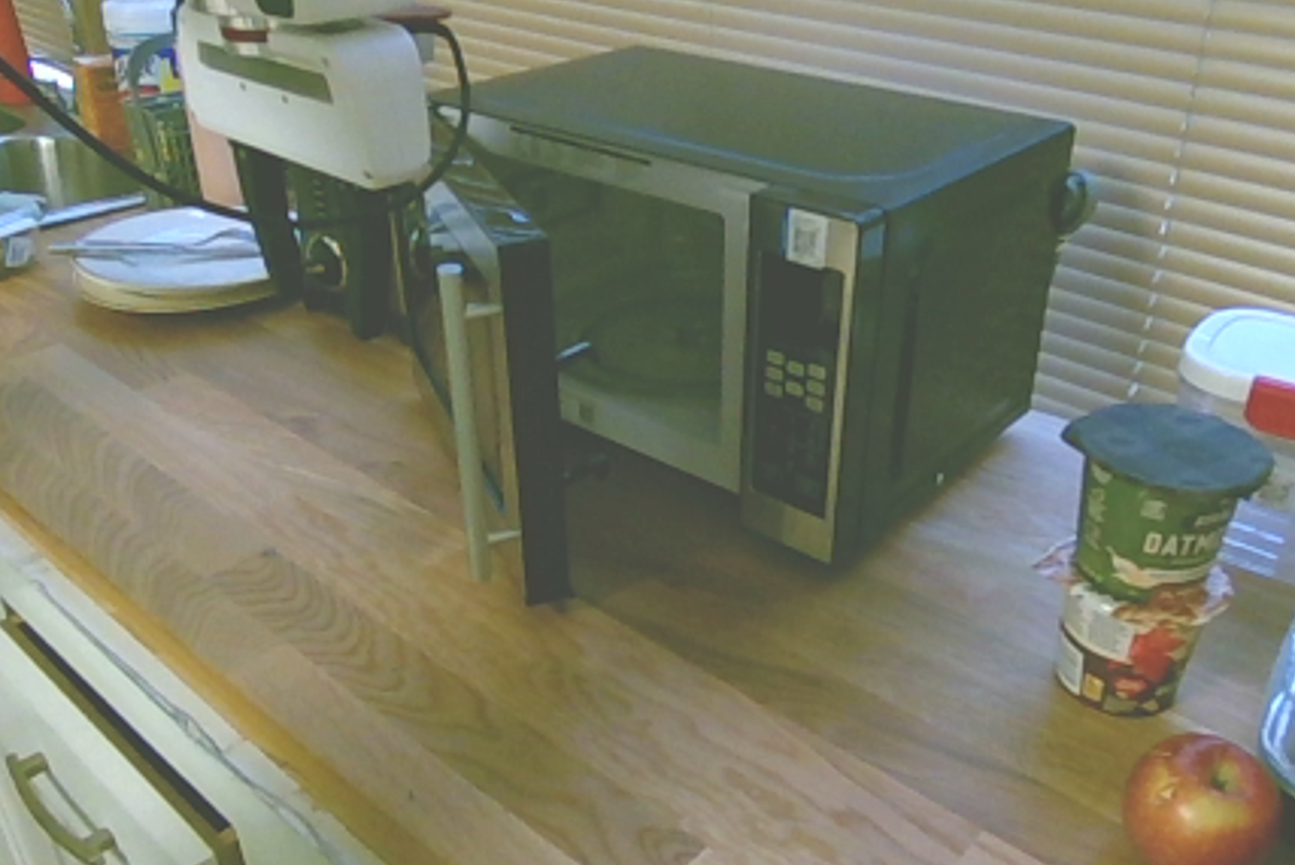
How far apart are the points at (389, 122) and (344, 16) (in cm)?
5.1
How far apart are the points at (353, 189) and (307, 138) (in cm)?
3.5
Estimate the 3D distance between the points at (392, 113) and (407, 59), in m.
0.028
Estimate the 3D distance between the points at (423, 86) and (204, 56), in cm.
16.6
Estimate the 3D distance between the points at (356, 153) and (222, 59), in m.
0.134
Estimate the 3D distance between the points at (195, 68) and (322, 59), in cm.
15.8
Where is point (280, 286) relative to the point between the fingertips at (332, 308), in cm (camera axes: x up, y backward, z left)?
1.5, -1.6, 3.6
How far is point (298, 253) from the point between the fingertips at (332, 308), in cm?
4.7
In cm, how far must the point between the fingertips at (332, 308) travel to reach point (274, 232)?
5.7
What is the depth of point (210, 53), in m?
0.663
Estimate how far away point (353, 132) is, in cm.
58.0
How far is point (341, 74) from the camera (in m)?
0.562
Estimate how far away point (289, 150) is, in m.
0.636
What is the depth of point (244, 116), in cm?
65.7
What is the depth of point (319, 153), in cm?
61.3
